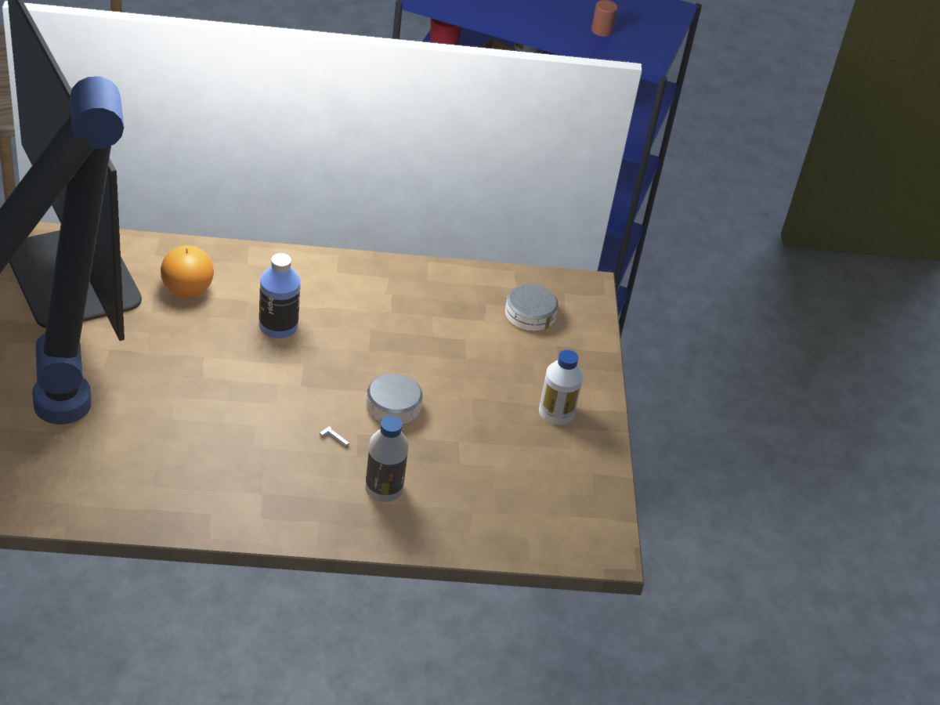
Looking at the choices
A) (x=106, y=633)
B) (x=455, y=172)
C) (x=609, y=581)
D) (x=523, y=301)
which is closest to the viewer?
(x=609, y=581)

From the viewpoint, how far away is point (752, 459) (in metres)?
3.804

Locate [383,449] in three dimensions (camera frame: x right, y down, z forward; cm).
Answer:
(-12.2, 13.6, 226.1)

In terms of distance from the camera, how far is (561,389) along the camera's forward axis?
242.9 cm

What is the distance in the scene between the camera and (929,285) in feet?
14.294

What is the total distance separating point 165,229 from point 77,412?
0.676 meters

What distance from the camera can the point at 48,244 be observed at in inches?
103.66

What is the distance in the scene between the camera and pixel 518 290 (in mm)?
2646

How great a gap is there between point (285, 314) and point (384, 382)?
0.656 ft

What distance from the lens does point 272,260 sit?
97.39 inches

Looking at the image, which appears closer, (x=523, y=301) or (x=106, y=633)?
(x=523, y=301)

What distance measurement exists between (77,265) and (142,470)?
324 millimetres

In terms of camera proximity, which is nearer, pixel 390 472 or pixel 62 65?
pixel 390 472

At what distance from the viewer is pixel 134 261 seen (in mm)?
2643

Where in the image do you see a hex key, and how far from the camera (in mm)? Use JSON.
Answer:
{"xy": [334, 436], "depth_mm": 2401}

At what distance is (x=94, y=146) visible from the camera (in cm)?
204.1

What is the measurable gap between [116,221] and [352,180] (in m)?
0.719

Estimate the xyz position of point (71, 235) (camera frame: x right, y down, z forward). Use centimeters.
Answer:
(-53.3, -15.7, 214.8)
